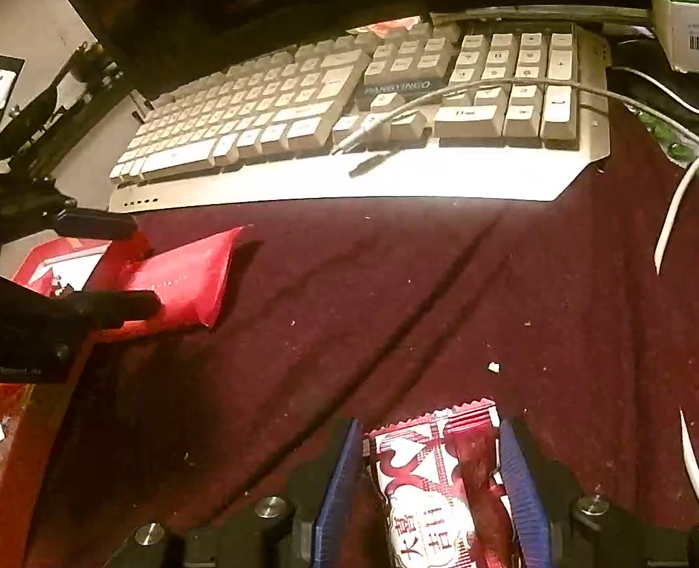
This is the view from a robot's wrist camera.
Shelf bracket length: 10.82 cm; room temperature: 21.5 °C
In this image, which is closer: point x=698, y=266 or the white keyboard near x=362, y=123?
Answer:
point x=698, y=266
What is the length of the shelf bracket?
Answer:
10.82 cm
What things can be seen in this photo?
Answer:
Keyboard, red packets, cables, gripper jaws, dark red cloth
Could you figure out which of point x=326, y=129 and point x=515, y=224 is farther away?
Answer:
My answer is point x=326, y=129.
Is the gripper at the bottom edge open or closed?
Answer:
Partly open, around a wrapped packet
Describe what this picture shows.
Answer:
A gripper with blue-lined jaws is positioned around a red and white wrapped packet on a dark red cloth, with a pale keyboard behind it and another arm near a red packet on the left.
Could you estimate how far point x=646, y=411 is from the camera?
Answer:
10.0 cm.
